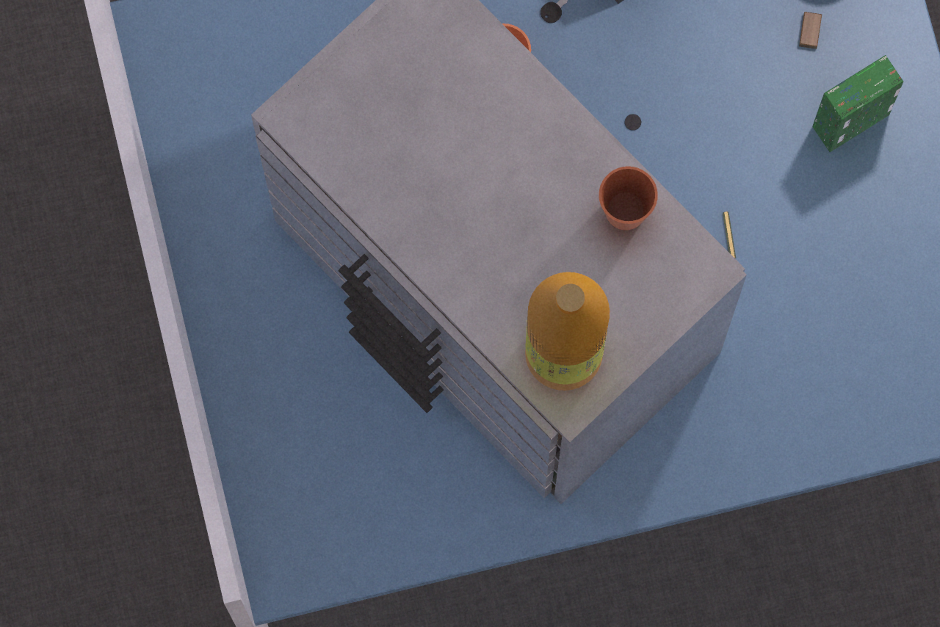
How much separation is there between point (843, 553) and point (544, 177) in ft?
4.047

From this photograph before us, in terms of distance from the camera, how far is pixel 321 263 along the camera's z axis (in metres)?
4.857

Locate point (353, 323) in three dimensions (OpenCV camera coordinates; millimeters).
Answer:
(-142, 12, 4746)

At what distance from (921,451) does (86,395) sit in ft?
4.244

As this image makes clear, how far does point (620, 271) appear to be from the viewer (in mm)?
4423

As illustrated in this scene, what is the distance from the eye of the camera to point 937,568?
17.983 ft

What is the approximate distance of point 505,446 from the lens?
15.609 ft

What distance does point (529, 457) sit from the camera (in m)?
4.655

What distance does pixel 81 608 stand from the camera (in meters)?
5.472

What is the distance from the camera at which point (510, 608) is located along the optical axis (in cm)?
547.1

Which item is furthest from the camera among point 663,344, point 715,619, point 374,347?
point 715,619

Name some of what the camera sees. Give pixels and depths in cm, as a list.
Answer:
- block (810, 30): 495.8 cm
- box (857, 103): 477.7 cm

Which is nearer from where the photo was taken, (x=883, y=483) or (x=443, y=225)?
(x=443, y=225)

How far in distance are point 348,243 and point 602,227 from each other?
0.305 m

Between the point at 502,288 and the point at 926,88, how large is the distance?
2.646 ft

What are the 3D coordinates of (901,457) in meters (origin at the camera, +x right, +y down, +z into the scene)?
(0.538, 0.180, 4.864)

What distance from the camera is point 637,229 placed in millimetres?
4432

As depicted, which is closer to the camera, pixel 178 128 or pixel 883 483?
pixel 178 128
